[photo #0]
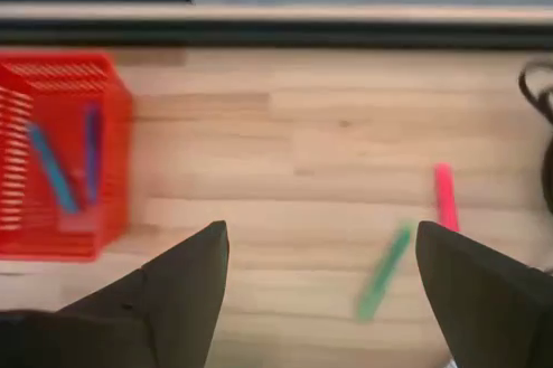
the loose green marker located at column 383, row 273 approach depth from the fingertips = 14.9 cm
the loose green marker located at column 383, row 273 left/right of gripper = Right
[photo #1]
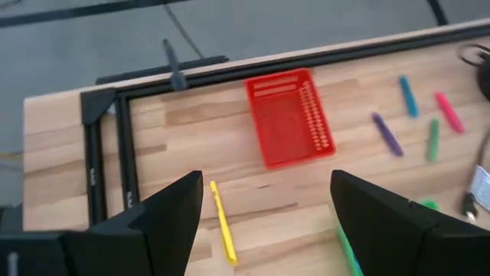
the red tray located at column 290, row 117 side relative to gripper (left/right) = Right
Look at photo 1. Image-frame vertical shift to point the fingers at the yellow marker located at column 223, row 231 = Down
